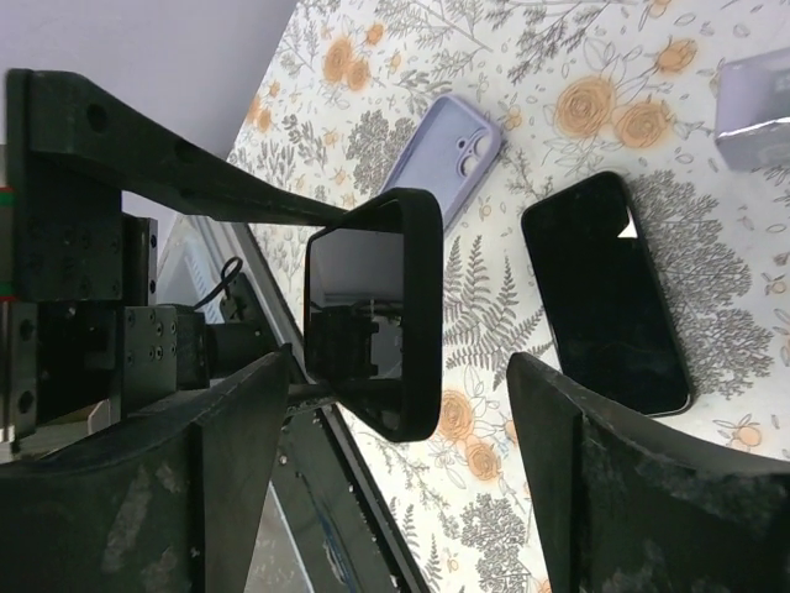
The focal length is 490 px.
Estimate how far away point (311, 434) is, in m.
0.504
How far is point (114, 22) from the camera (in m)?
0.522
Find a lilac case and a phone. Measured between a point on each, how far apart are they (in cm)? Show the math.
Lilac case: at (451, 151), depth ~ 38.3 cm
Phone: at (607, 314), depth ~ 29.0 cm
Offset across the image ~ 15.2 cm
Depth offset = 38.3 - 29.0 = 9.3 cm
Straight-line distance = sqrt(offset across the image**2 + depth offset**2) = sqrt(15.2**2 + 9.3**2) = 17.8 cm
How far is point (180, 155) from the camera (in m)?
0.159
